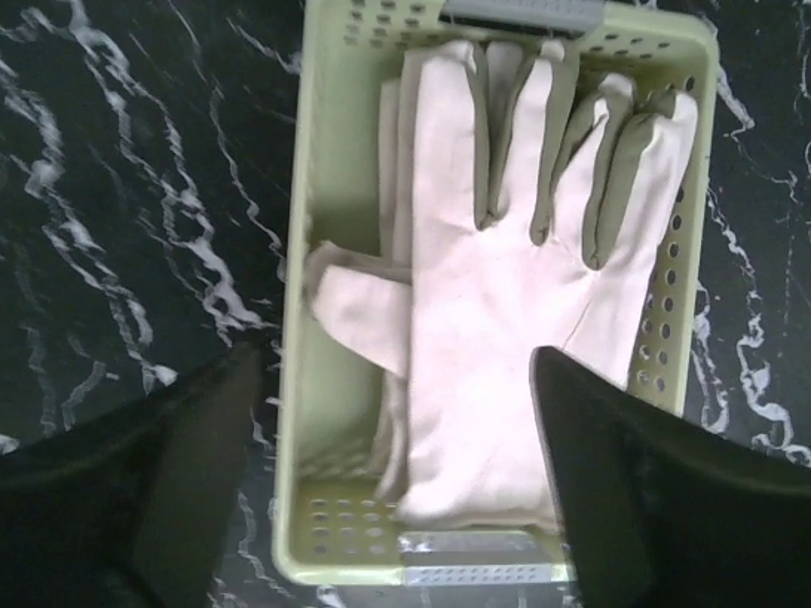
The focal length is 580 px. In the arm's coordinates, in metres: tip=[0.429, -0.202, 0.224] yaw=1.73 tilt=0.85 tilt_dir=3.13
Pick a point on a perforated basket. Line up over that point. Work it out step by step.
Perforated basket: at (370, 12)
Spot straight below the gripper: (341, 310)
Gap right in the picture ≈ 0.015 m
Gap up in the picture ≈ 0.150 m
Picture right, in the arm's axes = (cos(yaw), sin(yaw)) = (cos(1.73), sin(1.73)) = (-0.159, 0.987)
Picture up, in the arm's axes = (-sin(yaw), cos(yaw)) = (-0.987, -0.159)
Move = gap right · picture right + gap up · picture up = 0.015 · (-0.159, 0.987) + 0.150 · (-0.987, -0.159) = (-0.150, -0.009) m
Goal = tip + move = (0.429, -0.202) + (-0.150, -0.009) = (0.279, -0.211) m
Length of the move = √((-0.150)² + (-0.009)²) = 0.150 m
Lined up before the move (within 0.02 m)? 0.150 ≥ 0.02, so no
